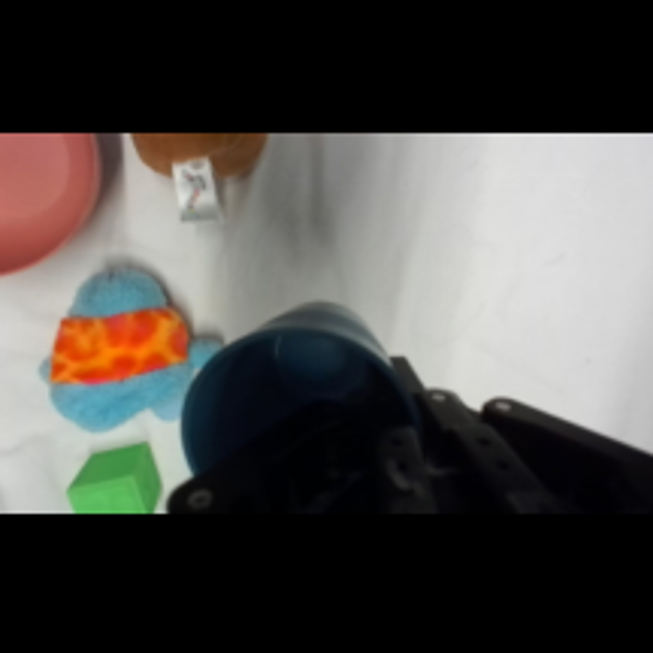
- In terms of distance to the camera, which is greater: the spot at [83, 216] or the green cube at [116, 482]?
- The green cube at [116, 482] is the more distant one.
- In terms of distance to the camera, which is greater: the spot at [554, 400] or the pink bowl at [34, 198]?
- The spot at [554, 400] is the more distant one.
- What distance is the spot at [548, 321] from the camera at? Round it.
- Depth: 41 centimeters.
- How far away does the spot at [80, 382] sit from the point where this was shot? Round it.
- Its depth is about 27 centimeters.
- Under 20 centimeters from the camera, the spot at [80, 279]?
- no
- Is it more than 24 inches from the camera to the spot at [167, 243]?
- no
